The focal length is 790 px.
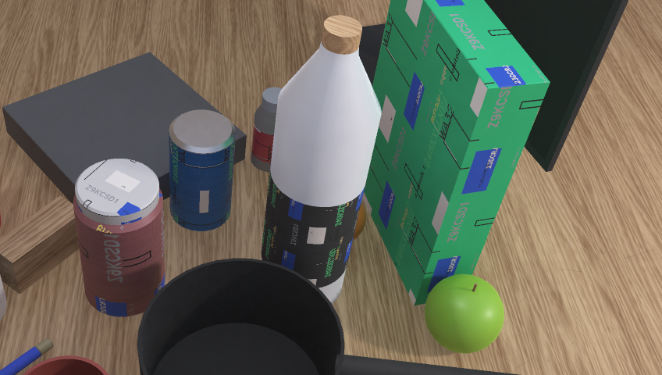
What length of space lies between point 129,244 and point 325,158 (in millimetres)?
191

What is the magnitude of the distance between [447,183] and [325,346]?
18.4cm

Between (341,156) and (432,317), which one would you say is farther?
(432,317)

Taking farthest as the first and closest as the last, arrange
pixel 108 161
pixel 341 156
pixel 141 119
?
1. pixel 141 119
2. pixel 108 161
3. pixel 341 156

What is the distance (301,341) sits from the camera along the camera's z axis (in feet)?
2.48

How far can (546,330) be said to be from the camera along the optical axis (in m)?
0.82

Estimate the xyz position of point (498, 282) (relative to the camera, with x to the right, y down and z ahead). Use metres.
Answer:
(0.182, 0.103, 0.859)

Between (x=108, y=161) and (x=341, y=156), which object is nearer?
(x=341, y=156)

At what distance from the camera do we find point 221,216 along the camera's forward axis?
0.85 metres

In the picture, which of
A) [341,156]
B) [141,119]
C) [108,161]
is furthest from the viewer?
[141,119]

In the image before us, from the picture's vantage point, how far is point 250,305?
0.75 m

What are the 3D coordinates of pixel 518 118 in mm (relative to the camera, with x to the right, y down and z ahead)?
(157, -58, 661)

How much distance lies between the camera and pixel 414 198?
2.572 feet

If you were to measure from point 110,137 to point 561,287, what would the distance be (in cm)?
52.6

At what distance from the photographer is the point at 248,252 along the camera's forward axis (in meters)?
0.84

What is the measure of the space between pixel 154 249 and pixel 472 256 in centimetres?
31.1

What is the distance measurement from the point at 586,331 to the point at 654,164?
32.3 centimetres

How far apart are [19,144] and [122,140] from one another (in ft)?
0.41

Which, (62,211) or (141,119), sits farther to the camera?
(141,119)

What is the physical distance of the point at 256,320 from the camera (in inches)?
30.25

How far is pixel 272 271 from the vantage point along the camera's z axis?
0.72 meters

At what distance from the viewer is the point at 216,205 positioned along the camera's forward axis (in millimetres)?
829

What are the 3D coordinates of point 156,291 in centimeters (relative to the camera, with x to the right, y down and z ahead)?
(-16.8, 10.0, 76.1)
